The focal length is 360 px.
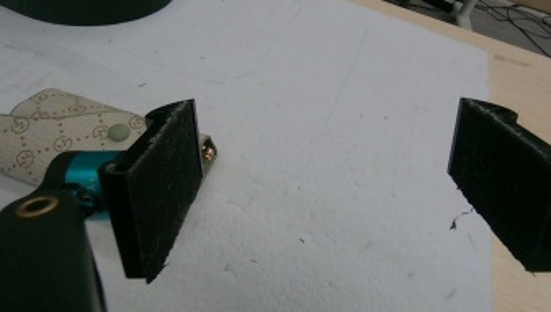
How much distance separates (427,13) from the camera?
5.903ft

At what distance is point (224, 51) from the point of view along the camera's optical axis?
296 mm

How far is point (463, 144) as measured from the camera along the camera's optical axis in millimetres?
100

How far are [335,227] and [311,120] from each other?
86 millimetres

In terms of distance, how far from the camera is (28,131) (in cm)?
18.2

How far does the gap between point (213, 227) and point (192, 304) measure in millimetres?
40

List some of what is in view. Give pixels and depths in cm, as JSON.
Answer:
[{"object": "pouch", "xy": [49, 136], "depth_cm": 18.1}]

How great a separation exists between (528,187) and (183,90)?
227mm

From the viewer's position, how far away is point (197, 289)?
0.173m

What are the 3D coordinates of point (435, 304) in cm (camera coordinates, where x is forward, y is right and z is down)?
(18.0, 8.2, 7.6)

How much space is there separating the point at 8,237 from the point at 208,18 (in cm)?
29.9

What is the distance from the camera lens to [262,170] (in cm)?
22.2

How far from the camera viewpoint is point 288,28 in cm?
33.1

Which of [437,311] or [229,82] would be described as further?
[229,82]

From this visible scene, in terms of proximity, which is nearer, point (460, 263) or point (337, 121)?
point (460, 263)

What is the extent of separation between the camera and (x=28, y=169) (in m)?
0.179

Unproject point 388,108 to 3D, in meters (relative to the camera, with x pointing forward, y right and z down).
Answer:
(0.275, 0.090, -0.038)

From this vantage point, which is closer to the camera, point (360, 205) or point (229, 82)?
point (360, 205)
